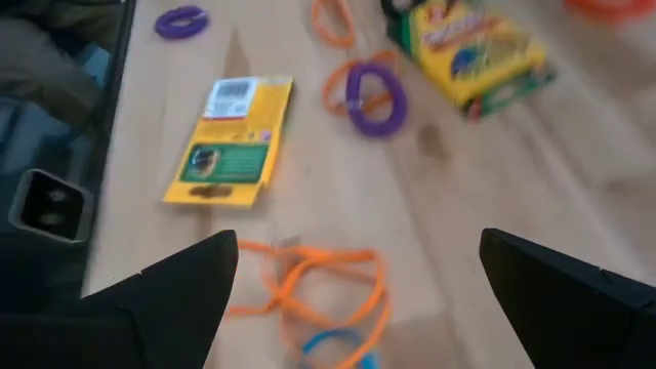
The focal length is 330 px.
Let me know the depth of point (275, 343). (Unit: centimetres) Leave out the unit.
17.8
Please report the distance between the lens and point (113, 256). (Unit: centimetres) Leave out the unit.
22.9
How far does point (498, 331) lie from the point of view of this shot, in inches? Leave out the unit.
6.2
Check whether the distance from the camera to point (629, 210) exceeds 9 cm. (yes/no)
Yes.
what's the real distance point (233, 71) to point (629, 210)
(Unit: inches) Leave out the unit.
11.8
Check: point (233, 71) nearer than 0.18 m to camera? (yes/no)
No.
